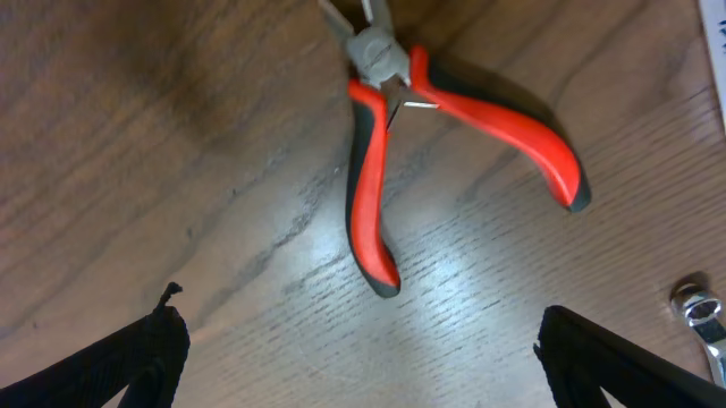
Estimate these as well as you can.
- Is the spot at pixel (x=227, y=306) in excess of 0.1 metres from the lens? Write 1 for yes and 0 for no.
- 1
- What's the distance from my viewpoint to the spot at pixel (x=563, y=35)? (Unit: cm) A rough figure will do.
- 11 centimetres
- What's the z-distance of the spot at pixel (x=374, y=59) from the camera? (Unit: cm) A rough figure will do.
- 10 centimetres
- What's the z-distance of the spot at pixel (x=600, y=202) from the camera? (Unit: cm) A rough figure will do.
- 14 centimetres
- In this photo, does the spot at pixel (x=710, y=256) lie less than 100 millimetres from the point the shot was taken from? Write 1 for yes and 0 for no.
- 0
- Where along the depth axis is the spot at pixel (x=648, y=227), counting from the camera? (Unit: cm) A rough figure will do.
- 14 centimetres
